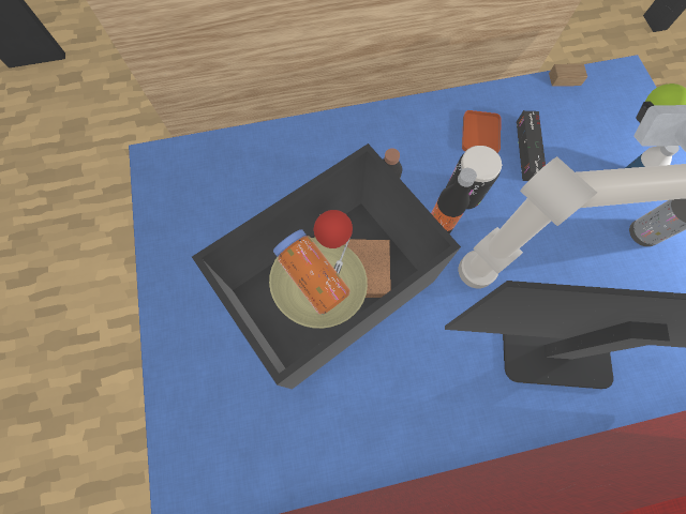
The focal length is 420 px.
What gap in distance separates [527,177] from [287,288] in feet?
2.052

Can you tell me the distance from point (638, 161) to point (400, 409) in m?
0.776

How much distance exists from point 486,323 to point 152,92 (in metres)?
1.188

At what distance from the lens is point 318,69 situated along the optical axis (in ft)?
4.405

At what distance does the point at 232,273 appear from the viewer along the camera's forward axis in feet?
2.735

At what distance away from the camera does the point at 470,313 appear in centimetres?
64.7

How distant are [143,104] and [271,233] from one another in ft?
4.743

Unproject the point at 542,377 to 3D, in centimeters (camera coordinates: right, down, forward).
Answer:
(40.7, 24.6, 84.6)

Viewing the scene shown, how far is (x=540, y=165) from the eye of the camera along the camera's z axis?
0.970 m

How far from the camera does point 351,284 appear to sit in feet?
2.838

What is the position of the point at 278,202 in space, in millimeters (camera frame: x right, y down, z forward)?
(-115, -96, 739)

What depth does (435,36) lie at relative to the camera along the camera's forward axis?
1.324 metres

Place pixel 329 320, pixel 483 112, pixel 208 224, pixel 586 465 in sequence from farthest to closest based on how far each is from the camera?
pixel 483 112 → pixel 208 224 → pixel 329 320 → pixel 586 465

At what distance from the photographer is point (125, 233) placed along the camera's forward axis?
64.94 inches

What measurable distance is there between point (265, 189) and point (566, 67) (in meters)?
0.839

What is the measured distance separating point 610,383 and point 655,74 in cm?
180.5

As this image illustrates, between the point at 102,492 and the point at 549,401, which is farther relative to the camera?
the point at 102,492

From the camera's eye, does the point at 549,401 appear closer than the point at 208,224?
Yes

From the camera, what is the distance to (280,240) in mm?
853

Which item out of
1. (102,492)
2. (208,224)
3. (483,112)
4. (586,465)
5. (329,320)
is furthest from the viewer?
(102,492)

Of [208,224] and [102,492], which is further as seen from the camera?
[102,492]

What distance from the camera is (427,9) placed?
3.996 feet

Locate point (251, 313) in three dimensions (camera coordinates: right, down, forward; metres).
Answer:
(-0.197, 0.121, 0.892)
